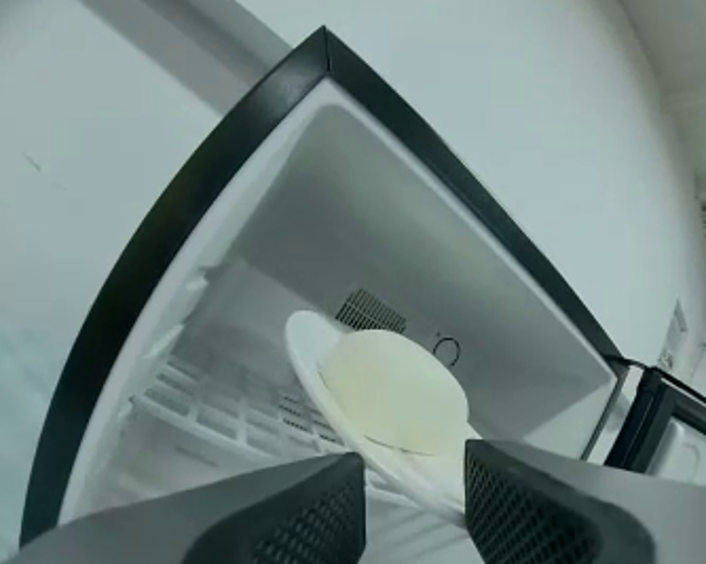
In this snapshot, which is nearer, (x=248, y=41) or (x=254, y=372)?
(x=254, y=372)

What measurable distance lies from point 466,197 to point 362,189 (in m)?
0.07

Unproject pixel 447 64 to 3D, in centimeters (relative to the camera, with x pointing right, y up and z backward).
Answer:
(20.3, 52.4, -65.2)

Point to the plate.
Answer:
[309,341]

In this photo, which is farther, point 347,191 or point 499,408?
point 499,408

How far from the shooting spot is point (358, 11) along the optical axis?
57.6 cm

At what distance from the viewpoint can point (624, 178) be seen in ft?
3.05

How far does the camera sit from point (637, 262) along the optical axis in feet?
3.31

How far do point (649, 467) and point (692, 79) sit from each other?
1.99 m

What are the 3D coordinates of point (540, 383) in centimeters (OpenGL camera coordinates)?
(20.8, -11.7, -31.0)

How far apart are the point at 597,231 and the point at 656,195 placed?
2.060ft

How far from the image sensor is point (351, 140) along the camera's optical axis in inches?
6.35

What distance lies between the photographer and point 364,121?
15.0 cm

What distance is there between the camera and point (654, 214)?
3.430 feet

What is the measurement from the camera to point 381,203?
0.21 metres

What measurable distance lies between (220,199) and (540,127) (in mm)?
949

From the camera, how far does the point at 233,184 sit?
13.7 centimetres

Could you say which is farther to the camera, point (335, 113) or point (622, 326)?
point (622, 326)
